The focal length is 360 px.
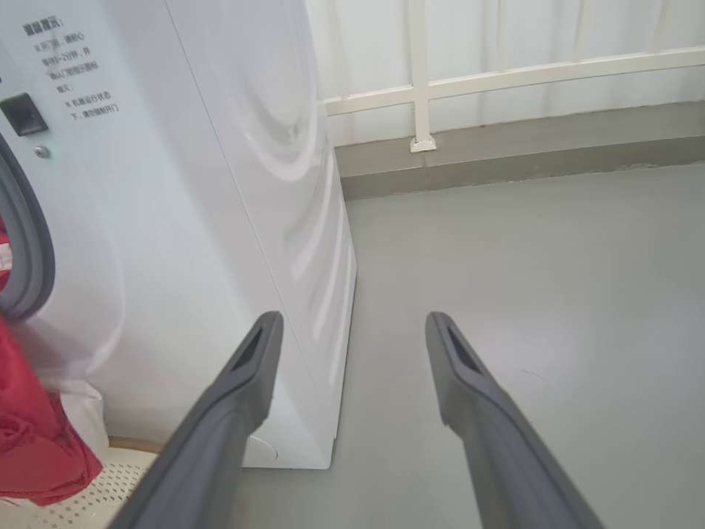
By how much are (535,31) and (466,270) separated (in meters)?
0.715

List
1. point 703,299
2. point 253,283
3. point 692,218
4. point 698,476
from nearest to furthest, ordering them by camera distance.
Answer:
point 253,283, point 698,476, point 703,299, point 692,218

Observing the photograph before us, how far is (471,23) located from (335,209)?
2.453 feet

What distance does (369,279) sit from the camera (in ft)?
2.613

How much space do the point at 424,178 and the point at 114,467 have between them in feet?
3.161

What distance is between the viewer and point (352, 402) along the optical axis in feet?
1.820

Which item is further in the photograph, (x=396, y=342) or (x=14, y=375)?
(x=396, y=342)

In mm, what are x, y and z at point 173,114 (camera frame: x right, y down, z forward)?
(-101, -84, 205)

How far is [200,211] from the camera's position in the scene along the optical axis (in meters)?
0.226

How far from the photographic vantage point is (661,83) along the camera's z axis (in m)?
1.113

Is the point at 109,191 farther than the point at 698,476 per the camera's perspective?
No

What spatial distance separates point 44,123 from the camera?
0.709 ft

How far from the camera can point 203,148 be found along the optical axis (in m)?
0.231

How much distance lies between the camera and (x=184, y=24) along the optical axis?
0.222 metres

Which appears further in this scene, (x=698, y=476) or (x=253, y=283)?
(x=698, y=476)

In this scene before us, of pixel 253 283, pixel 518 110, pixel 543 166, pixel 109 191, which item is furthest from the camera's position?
pixel 518 110

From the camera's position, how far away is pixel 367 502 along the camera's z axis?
0.433 metres

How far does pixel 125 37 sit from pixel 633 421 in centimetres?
64.4

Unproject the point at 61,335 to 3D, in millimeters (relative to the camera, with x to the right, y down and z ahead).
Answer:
(-294, 71, 344)

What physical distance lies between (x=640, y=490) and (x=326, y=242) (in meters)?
0.501

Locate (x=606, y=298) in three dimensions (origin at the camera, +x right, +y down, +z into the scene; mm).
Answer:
(449, 61, 639)

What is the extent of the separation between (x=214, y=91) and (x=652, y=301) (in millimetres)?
733

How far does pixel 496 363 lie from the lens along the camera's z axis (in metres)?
0.572
